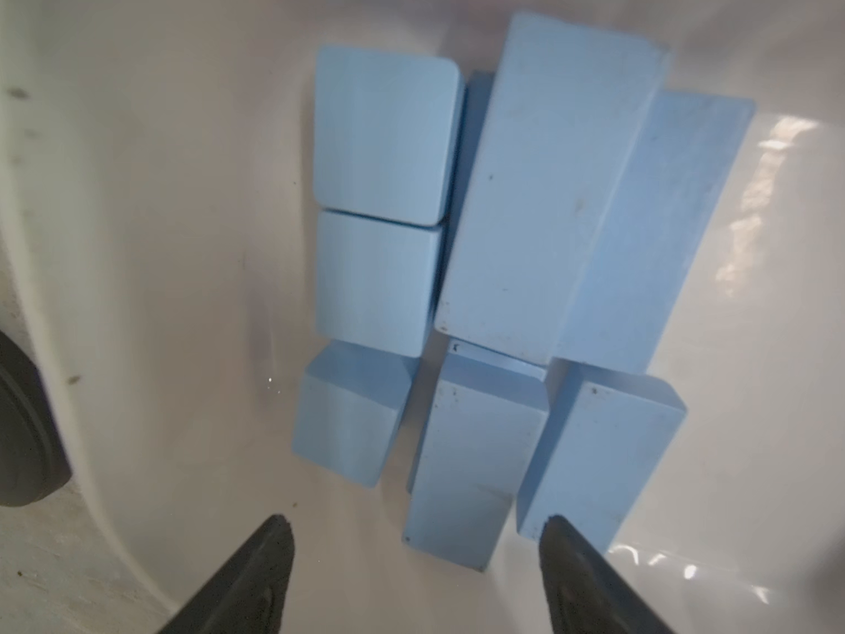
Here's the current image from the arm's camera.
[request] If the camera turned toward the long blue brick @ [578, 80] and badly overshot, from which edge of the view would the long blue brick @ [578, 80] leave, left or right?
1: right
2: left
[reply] 2
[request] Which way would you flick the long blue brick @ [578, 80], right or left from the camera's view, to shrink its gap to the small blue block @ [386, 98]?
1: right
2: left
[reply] 2
